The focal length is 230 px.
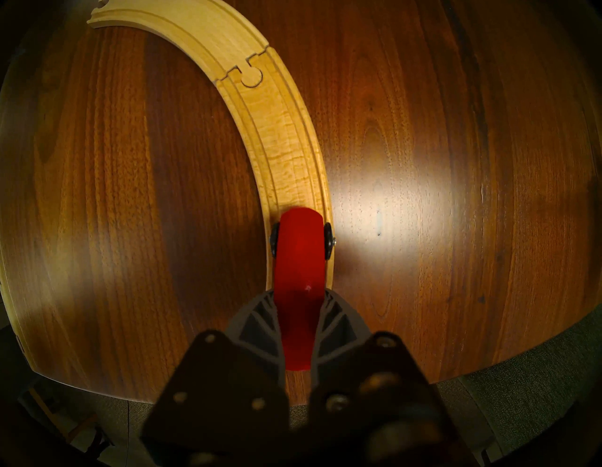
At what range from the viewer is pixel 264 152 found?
5.04 inches

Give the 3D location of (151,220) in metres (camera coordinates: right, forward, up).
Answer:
(-0.097, 0.145, 0.007)

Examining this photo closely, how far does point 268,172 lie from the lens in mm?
130

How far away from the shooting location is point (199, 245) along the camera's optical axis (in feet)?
0.48

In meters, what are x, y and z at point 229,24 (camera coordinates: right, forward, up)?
(-0.040, 0.116, 0.123)

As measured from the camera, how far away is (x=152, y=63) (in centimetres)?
12.9

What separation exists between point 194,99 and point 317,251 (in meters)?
0.12

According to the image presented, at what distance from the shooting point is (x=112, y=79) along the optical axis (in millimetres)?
131

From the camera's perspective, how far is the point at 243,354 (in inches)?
2.76

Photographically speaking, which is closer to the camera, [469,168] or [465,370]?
[469,168]

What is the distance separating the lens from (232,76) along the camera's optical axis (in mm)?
120

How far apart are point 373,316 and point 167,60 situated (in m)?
0.22

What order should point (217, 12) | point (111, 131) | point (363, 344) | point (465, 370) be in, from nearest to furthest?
point (363, 344) → point (217, 12) → point (111, 131) → point (465, 370)

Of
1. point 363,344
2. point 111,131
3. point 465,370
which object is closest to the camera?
point 363,344

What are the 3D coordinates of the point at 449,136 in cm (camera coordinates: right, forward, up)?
(9.8, 13.4, 6.1)

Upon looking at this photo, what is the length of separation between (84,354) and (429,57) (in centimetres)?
35.9

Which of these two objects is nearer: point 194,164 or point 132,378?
point 194,164

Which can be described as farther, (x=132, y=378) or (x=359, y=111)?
(x=132, y=378)

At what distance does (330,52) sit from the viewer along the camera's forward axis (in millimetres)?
128

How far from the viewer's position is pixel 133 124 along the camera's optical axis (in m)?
0.14

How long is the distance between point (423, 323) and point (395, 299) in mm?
29

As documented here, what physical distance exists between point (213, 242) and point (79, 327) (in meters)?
0.15

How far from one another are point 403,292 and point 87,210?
23.1 centimetres
